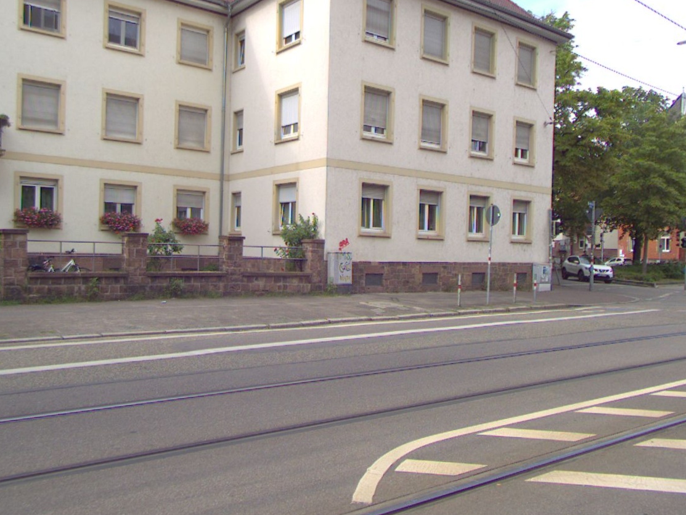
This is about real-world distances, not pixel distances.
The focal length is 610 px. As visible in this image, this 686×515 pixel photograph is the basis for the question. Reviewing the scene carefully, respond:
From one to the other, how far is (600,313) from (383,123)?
28.5ft

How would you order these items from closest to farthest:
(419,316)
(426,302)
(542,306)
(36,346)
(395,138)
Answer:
1. (36,346)
2. (419,316)
3. (426,302)
4. (542,306)
5. (395,138)

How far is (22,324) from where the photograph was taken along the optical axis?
995 centimetres

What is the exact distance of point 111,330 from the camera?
1014 cm

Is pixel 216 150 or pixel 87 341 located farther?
pixel 216 150

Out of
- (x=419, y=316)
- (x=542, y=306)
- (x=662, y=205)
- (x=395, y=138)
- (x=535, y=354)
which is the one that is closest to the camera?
(x=535, y=354)

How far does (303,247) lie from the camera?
18579 millimetres

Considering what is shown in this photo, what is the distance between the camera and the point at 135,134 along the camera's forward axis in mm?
20712

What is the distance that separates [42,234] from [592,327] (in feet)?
52.4

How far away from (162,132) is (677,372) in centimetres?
1783

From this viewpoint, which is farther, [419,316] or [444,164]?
[444,164]

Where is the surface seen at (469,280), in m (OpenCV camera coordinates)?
(4.68, 0.82, 23.50)

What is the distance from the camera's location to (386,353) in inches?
353

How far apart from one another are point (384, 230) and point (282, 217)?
11.2ft

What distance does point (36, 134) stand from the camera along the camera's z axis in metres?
18.5

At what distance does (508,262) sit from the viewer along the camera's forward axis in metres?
25.1

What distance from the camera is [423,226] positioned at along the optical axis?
2207 cm

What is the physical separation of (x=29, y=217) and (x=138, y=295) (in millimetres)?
6224

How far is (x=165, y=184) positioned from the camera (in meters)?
21.5

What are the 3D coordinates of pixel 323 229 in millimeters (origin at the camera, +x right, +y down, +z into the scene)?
(-621, -822, 18791)

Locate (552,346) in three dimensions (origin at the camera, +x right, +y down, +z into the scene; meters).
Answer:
(3.31, 1.36, 10.20)

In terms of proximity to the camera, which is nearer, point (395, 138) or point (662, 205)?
point (395, 138)

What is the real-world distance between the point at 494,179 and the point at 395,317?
476 inches
